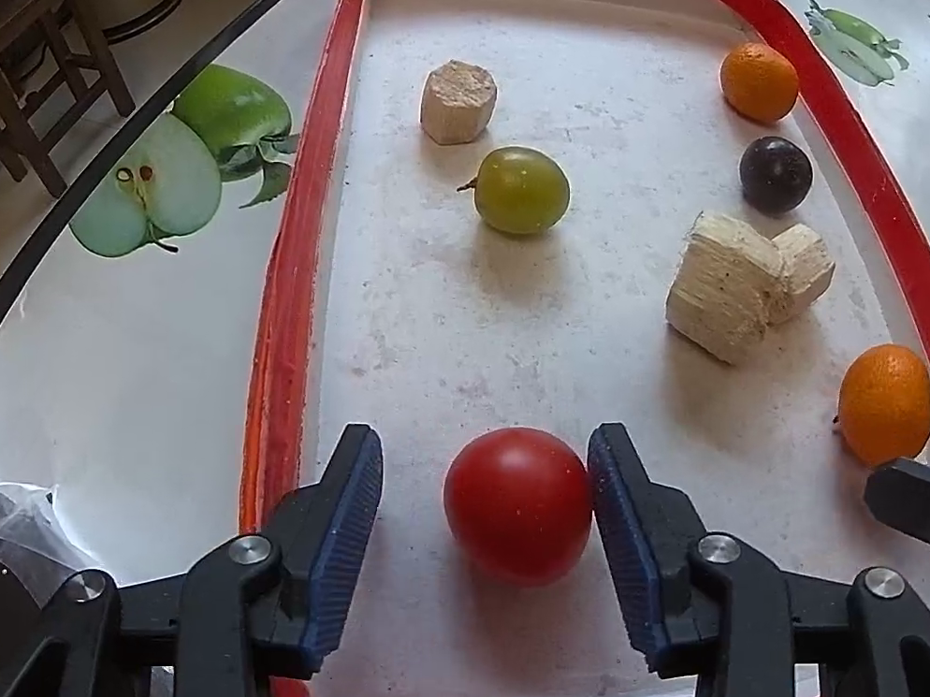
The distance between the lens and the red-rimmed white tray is 6 inches.
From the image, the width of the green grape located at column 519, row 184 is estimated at 1 inch.
